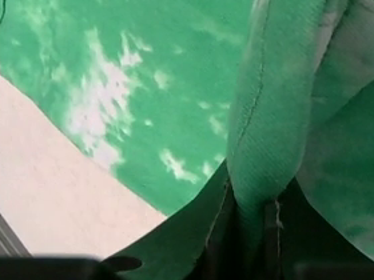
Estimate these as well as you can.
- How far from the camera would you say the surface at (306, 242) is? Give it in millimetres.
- 86 mm.
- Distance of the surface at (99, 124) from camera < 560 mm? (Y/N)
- Y.
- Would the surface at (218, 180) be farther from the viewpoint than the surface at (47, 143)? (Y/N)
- N.
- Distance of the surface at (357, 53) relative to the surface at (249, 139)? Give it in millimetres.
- 36 mm.
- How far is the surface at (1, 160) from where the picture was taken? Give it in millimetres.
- 414 mm.
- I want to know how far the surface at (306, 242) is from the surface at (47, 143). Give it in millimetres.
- 286 mm.
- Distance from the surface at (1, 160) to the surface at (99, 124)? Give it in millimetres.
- 171 mm.
